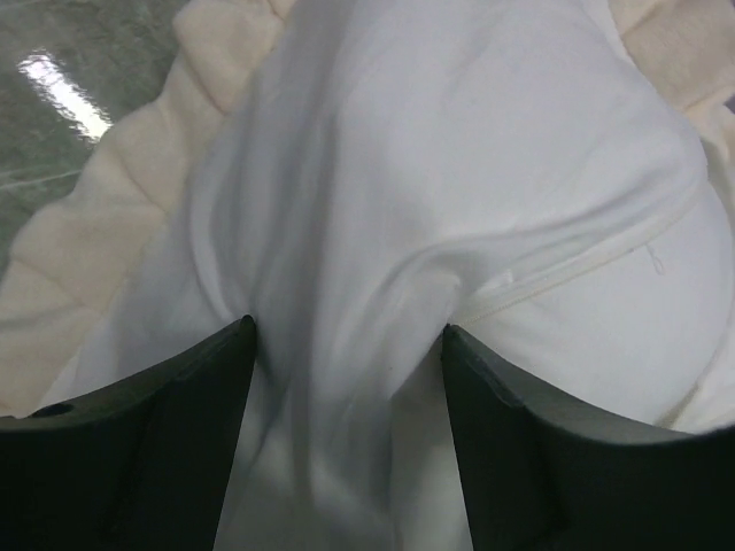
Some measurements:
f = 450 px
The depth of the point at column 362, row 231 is 14.4 cm.
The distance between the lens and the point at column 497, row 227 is 14.9 cm.
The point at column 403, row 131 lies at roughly 14.7 cm from the camera.
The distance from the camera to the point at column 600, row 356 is 15.3 cm.
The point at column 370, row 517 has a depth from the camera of 14.3 cm.
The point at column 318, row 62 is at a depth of 15.7 cm.
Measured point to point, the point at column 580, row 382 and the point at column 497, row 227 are 5.9 cm apart.
